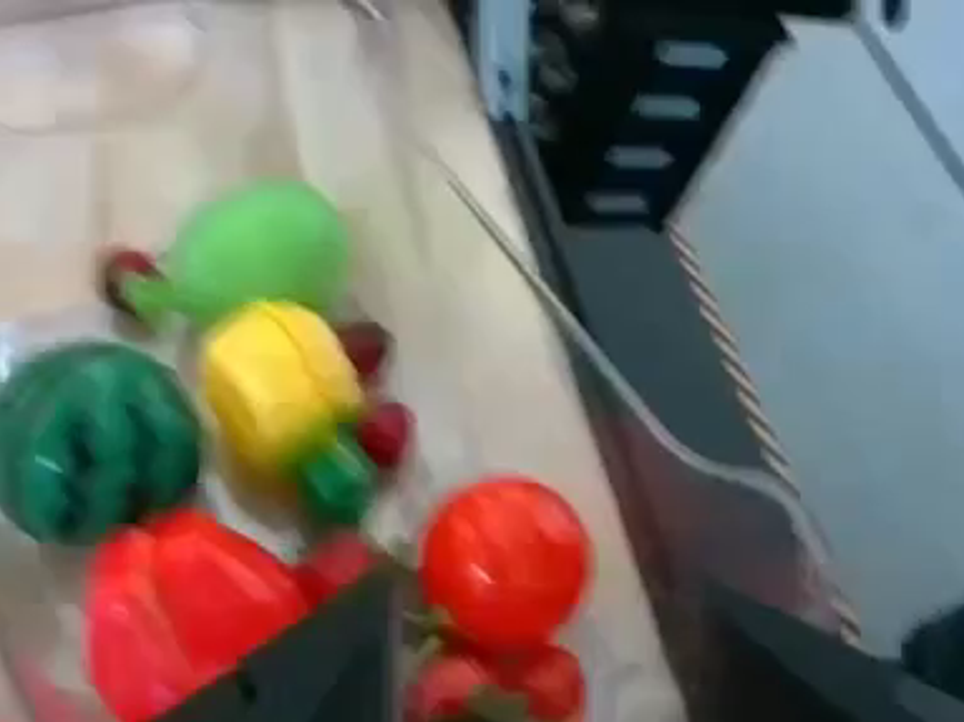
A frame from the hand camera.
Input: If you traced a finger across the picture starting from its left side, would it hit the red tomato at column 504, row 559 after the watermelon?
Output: yes
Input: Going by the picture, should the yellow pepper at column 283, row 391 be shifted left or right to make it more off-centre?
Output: left
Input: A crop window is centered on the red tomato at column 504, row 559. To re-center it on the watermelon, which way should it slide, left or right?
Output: left
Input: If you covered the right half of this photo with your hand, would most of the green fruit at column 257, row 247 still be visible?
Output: yes
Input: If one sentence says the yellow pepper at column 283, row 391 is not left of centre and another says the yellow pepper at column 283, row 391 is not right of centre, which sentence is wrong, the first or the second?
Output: the first
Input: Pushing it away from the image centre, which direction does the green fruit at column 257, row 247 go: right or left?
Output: left
